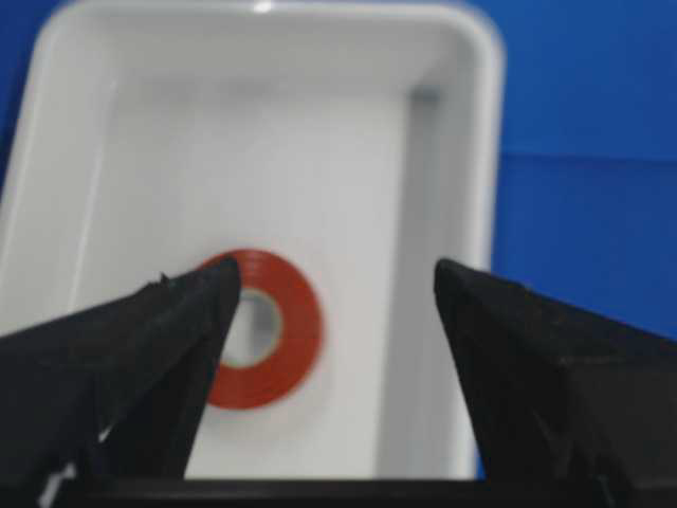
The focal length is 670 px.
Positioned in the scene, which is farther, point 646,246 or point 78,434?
point 646,246

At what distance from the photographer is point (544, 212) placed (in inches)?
13.06

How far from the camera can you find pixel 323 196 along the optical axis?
1.133ft

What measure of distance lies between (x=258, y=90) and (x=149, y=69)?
0.194ft

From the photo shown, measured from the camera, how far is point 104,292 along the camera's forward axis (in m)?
0.345

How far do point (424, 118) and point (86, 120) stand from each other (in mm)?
176

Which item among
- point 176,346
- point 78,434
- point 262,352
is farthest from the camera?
point 262,352

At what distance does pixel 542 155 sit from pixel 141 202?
8.16 inches

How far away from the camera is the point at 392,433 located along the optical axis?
31.4cm

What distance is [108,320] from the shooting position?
11.4 centimetres

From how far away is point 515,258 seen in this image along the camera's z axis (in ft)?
1.079

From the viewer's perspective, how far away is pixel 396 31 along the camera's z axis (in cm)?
31.5

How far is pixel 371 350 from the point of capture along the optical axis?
0.324m

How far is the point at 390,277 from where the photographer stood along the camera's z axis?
1.088ft

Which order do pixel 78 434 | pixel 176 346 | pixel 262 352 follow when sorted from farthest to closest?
pixel 262 352 → pixel 176 346 → pixel 78 434

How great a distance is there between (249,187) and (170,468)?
9.34 inches

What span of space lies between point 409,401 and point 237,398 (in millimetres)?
80

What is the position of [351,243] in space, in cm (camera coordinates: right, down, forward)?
(1.3, -0.3, 33.8)

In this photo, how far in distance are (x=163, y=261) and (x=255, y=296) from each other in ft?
0.182

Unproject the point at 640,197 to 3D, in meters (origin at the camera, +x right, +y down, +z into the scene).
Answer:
(0.154, -0.026, 0.329)

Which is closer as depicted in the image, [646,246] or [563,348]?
[563,348]

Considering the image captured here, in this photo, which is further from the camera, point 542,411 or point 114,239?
point 114,239

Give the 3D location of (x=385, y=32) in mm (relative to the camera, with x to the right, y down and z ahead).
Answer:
(28, -102, 316)
